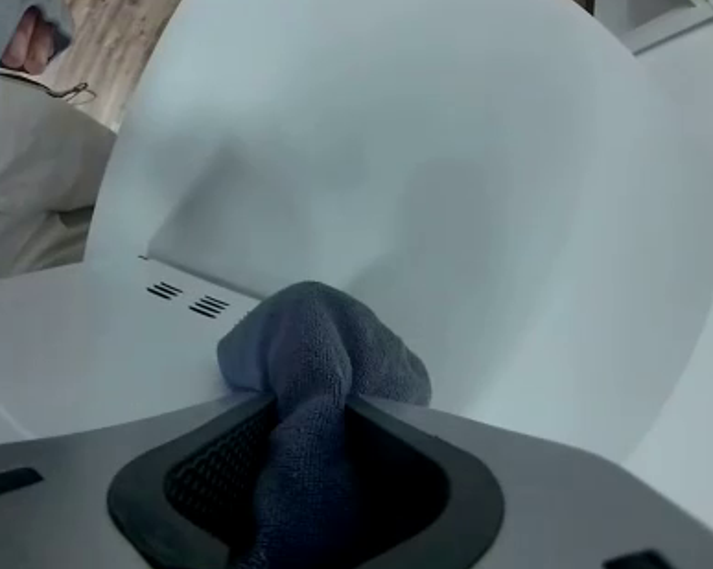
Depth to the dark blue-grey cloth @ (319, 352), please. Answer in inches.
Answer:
Its depth is about 4.1 in.
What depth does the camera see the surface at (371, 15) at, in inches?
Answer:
It's roughly 8.4 in from the lens.
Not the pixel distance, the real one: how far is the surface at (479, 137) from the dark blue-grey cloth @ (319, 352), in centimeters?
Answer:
Estimated: 26.5 cm.
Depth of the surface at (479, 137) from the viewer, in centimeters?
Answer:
Roughly 25.1 cm.
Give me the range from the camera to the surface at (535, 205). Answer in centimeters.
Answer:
Close to 27.0 cm.
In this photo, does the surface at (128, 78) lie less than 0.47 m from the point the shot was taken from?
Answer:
No
